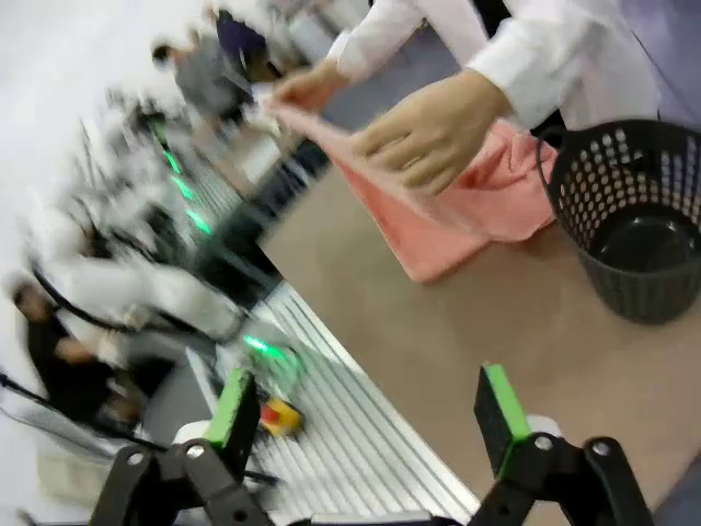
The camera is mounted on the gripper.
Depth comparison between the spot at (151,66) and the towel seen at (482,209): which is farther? the spot at (151,66)
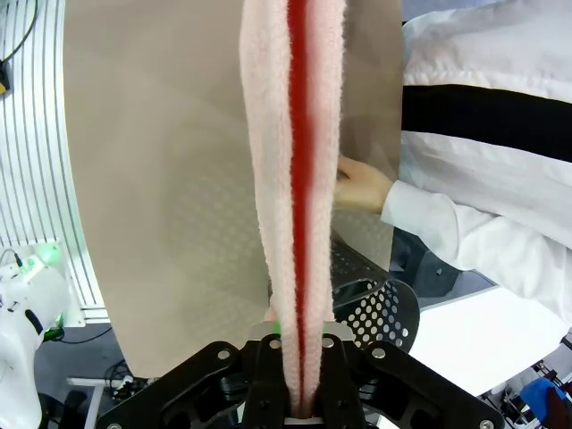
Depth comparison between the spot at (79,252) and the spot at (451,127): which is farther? the spot at (79,252)
